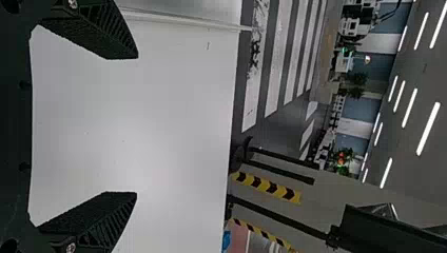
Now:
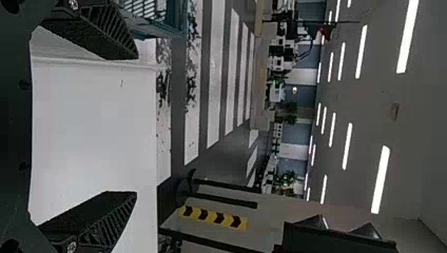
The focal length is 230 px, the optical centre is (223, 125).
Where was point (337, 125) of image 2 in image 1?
[417, 104]
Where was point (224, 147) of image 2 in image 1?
[280, 117]
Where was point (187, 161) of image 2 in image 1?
[244, 129]
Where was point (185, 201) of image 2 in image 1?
[239, 167]
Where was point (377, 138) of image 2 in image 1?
out of view
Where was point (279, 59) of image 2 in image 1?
[354, 22]
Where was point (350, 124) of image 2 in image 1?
[437, 104]
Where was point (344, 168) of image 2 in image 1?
[418, 153]
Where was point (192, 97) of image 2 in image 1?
[255, 63]
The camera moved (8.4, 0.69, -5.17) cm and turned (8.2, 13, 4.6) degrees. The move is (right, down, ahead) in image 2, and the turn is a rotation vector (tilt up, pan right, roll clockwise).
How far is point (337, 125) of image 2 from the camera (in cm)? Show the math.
Same point in image 1: (417, 104)
Lens distortion: small
Corrected for the turn = (417, 104) rotated by (-8.2, -13, -4.6) degrees = (339, 126)
Disparity in x = 339 − 337 = 2 px, too small to triangulate
Depth ≈ 748.0 cm
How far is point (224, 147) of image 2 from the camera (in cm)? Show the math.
Same point in image 1: (280, 117)
Lens distortion: small
Corrected for the turn = (280, 117) rotated by (-8.2, -13, -4.6) degrees = (227, 147)
Disparity in x = 227 − 224 = 3 px, too small to triangulate
Depth ≈ 429.2 cm
